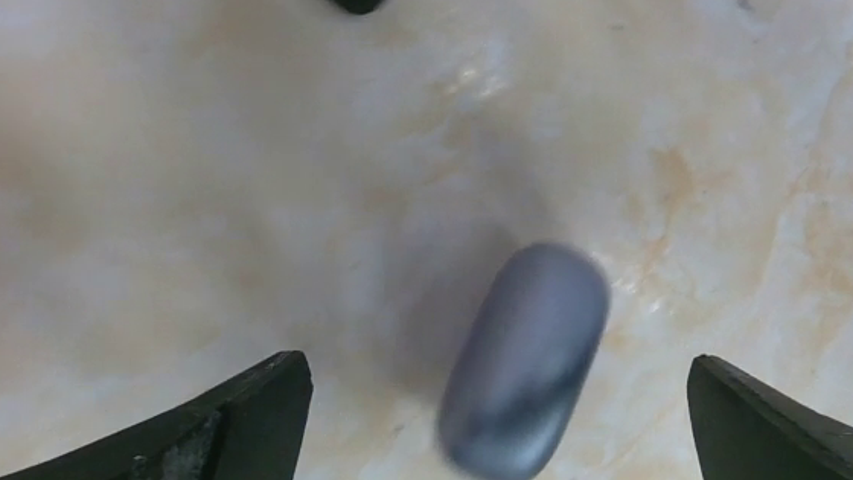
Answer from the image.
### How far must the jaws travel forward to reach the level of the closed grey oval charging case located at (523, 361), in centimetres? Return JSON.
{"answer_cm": 0.6}

